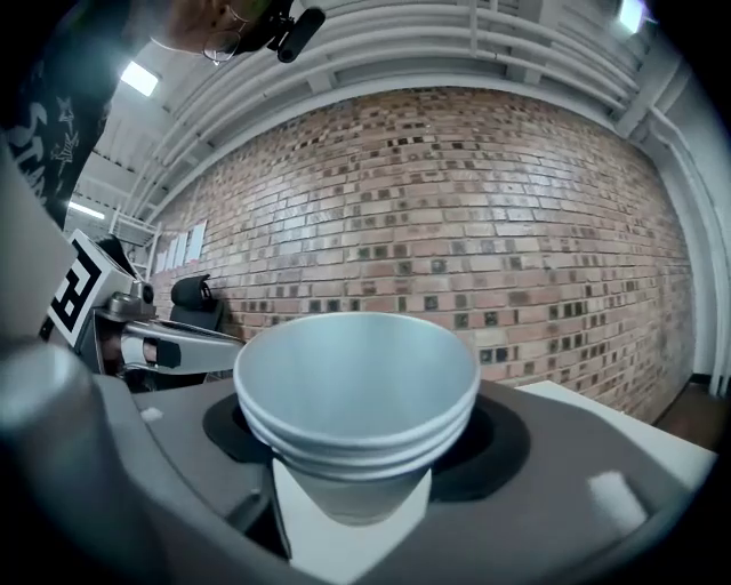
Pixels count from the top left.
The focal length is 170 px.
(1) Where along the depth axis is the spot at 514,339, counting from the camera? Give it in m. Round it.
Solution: Close to 0.42 m.
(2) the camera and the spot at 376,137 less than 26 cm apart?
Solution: No.
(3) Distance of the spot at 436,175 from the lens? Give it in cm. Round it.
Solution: It's roughly 55 cm from the lens.
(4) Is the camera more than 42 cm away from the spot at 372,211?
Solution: Yes.
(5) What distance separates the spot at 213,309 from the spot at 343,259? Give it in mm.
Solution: Close to 650 mm.
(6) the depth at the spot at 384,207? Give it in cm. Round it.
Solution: About 59 cm.
